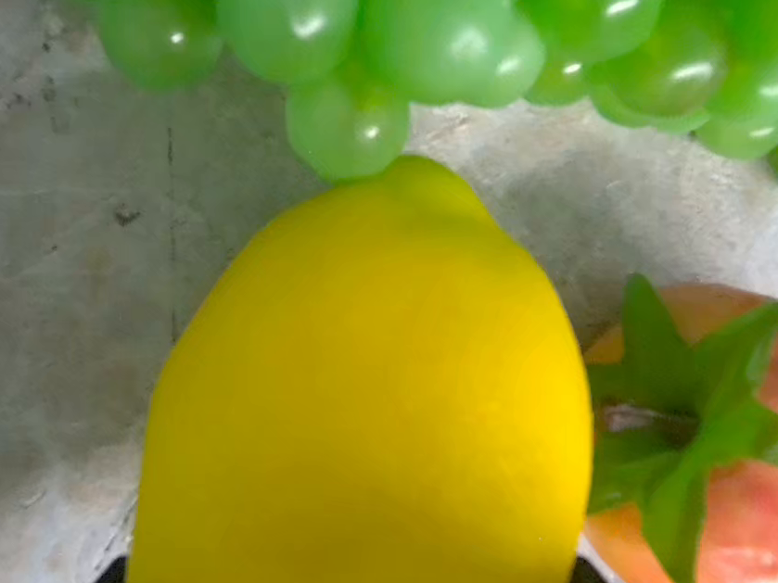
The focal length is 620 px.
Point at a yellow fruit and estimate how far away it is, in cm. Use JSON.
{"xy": [368, 454], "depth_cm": 7.0}
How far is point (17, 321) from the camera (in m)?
0.112
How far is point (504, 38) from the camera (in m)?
0.078
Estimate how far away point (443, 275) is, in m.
0.078
